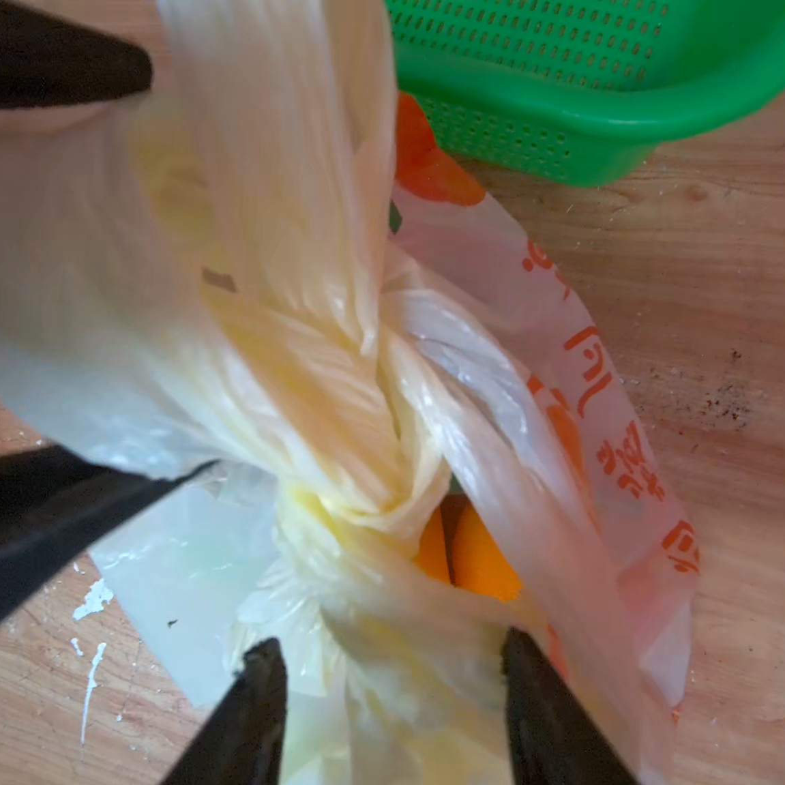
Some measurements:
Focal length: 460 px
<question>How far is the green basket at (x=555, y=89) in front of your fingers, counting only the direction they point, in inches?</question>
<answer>4.4 inches</answer>
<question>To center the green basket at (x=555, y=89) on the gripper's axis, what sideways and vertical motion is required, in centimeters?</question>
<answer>5.3 centimeters to the right and 10.4 centimeters up</answer>
